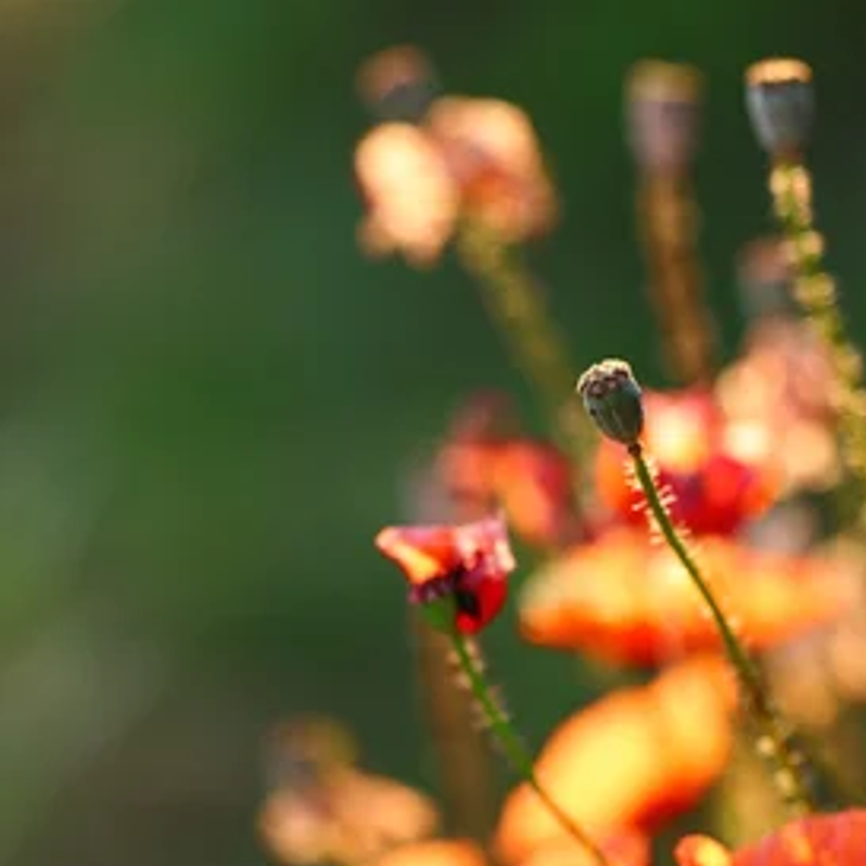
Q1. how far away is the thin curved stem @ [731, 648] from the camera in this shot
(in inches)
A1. The depth of the thin curved stem @ [731, 648] is 19.8 in.

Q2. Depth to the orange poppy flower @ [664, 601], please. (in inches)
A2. The range from the camera to the orange poppy flower @ [664, 601] is 23.9 in.

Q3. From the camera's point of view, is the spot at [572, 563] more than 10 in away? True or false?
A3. True

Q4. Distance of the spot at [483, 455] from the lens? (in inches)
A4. The distance between the lens and the spot at [483, 455] is 24.8 in.

